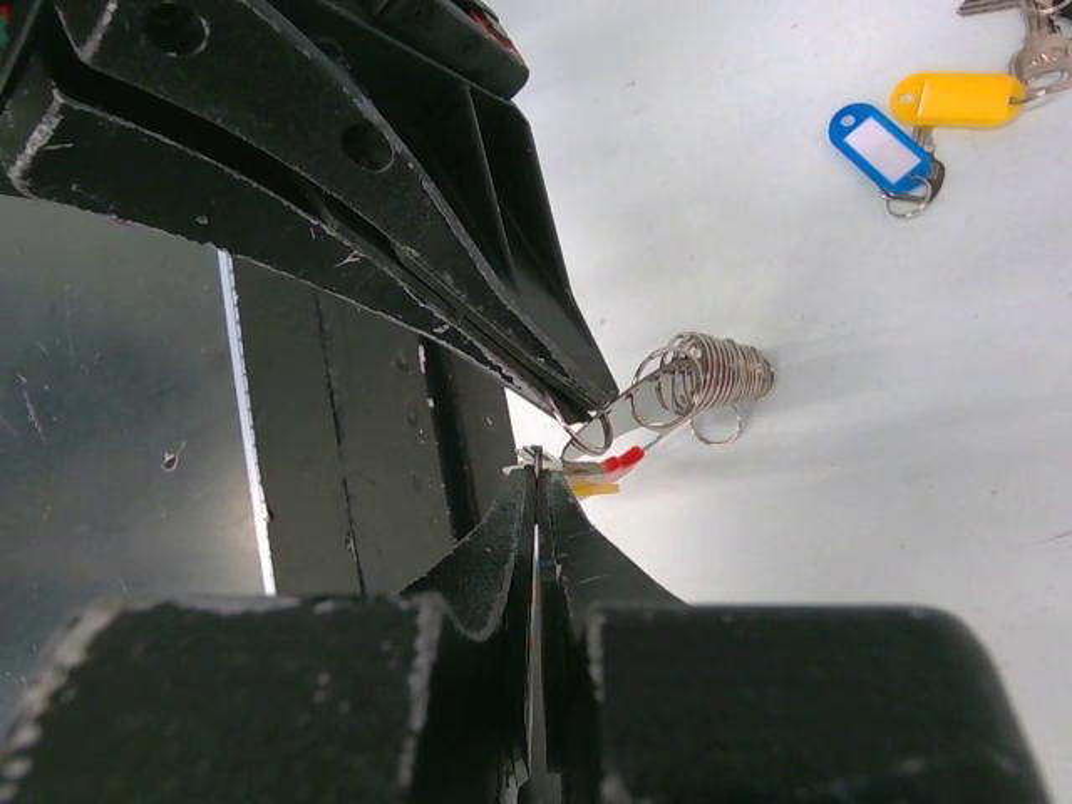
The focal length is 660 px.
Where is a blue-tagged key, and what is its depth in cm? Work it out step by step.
Position in the image: (865, 134)
Opposite edges: (840, 111), (918, 184)
Size in pixels = √((918 − 840)² + (184 − 111)²) = 107 px
Physical size ≈ 4.7 cm
Distance = focal length × physical size ÷ size in pixels = 660 × 4.7 ÷ 107 = 29.0 cm
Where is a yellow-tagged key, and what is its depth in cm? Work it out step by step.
Position in the image: (928, 99)
Opposite edges: (958, 74), (958, 126)
Size in pixels = 126 − 74 = 52 px
Physical size ≈ 2.2 cm
Distance = focal length × physical size ÷ size in pixels = 660 × 2.2 ÷ 52 = 27.9 cm
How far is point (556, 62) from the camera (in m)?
0.338
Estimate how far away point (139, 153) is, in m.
0.106
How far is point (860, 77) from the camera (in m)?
0.288
